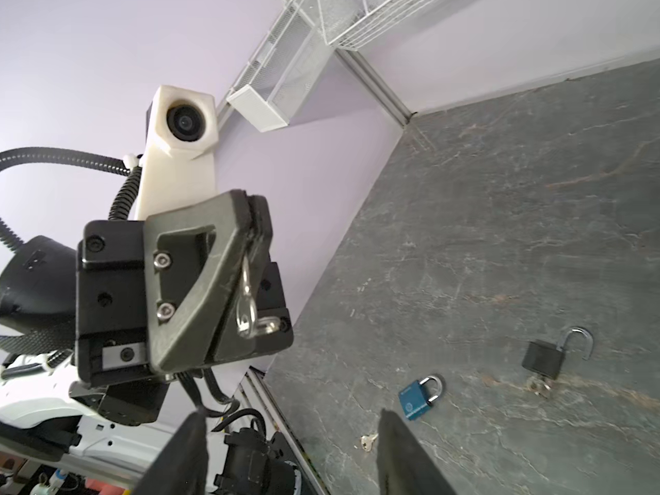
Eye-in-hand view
> What is the true 3D distance from point (220, 271) to the black padlock at pixel (542, 358), in mm?
The vector from point (220, 271) to the black padlock at pixel (542, 358) has a length of 413 millimeters.
> How far is the blue padlock at pixel (418, 397) from the grey table at pixel (594, 176), in mm?
In the real scene, the blue padlock at pixel (418, 397) and the grey table at pixel (594, 176) are separated by 352 millimeters, point to point.
> Quick one: the black padlock at pixel (542, 358) or the blue padlock at pixel (418, 397), which is farther out from the camera?
Between the blue padlock at pixel (418, 397) and the black padlock at pixel (542, 358), the one lying at greater depth is the blue padlock.
> Based on this photo, what's the distance between point (22, 31) and the loose key at pixel (366, 442), in mm?
The estimated distance from the loose key at pixel (366, 442) to point (22, 31) is 860 millimeters.
> the depth at the loose key at pixel (366, 442), in mm?
The loose key at pixel (366, 442) appears at a camera distance of 525 millimeters.
> How far does the grey table at pixel (594, 176) lie from the point of view of this shot, in mm?
Along the camera's viewing axis, the grey table at pixel (594, 176) is 486 millimeters out.
